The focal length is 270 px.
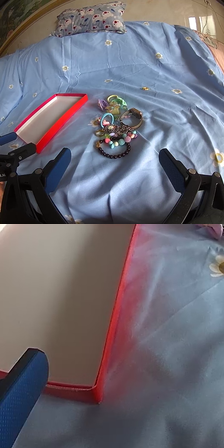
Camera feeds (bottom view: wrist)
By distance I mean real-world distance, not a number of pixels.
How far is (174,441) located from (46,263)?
234 mm

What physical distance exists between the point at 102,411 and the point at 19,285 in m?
0.170

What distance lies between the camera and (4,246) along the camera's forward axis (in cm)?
32.6

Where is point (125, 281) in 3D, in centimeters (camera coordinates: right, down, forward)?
(1.4, -5.5, 26.4)

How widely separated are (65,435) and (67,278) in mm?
164

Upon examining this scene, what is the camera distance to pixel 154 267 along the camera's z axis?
0.891 ft

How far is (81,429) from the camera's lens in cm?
17.9

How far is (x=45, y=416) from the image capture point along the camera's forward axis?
190 mm

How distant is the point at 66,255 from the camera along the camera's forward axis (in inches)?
11.79

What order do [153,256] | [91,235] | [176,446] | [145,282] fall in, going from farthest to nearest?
[91,235]
[153,256]
[145,282]
[176,446]

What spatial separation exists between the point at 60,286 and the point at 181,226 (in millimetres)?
173

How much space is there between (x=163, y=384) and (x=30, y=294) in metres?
0.166

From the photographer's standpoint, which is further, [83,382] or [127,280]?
[127,280]

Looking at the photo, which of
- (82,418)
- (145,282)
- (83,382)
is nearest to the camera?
(82,418)

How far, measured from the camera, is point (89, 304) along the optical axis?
0.251m

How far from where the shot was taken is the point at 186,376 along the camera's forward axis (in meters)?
0.185

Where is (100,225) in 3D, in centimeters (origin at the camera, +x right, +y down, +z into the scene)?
(-1.9, -14.3, 33.0)

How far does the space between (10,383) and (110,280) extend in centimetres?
19.5

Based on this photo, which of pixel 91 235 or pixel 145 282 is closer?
pixel 145 282

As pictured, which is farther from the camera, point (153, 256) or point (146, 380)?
point (153, 256)

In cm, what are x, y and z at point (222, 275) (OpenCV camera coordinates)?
(11.5, -6.1, 25.5)

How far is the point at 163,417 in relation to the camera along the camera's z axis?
6.70 inches

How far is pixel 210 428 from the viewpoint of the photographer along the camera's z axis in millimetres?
159
